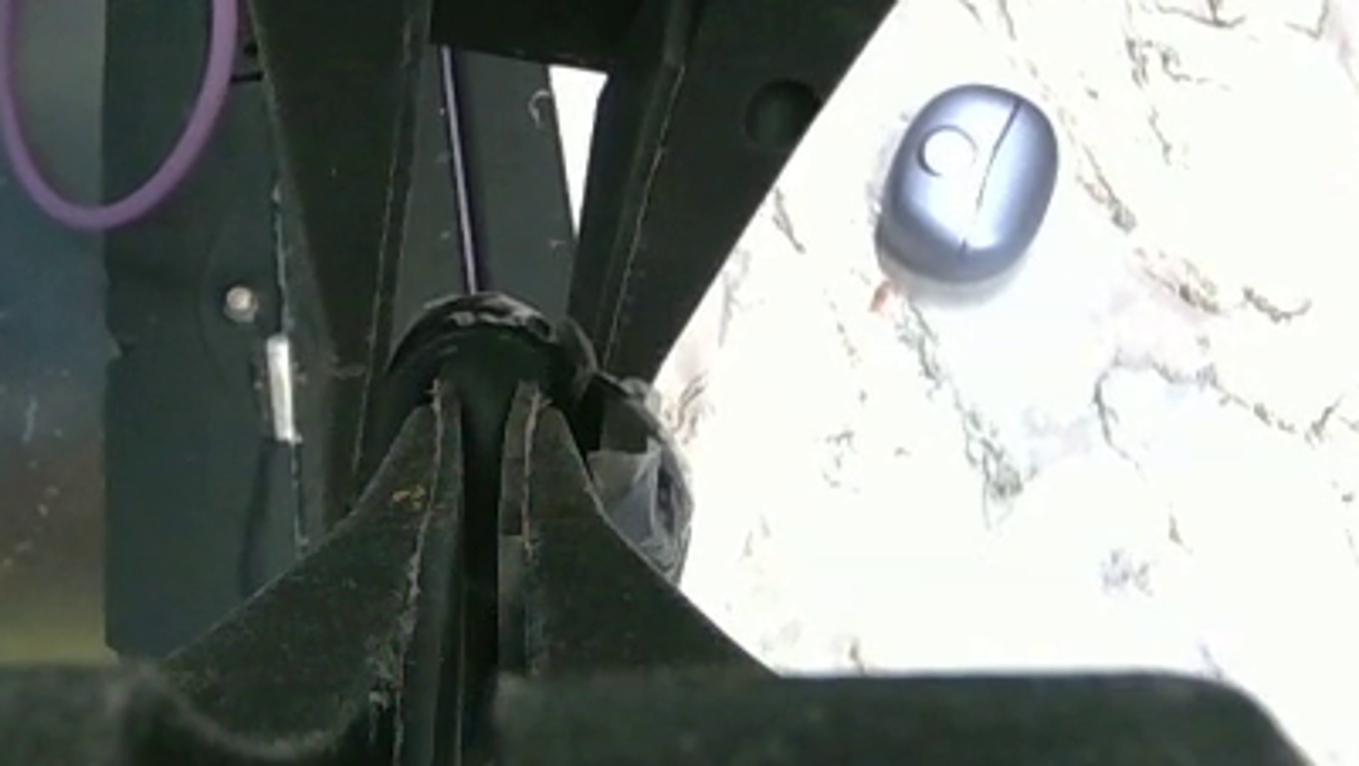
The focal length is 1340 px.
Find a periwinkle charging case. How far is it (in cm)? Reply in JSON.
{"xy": [970, 184], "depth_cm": 39.7}
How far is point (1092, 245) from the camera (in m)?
0.413
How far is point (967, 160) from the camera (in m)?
0.400
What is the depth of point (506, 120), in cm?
46.0
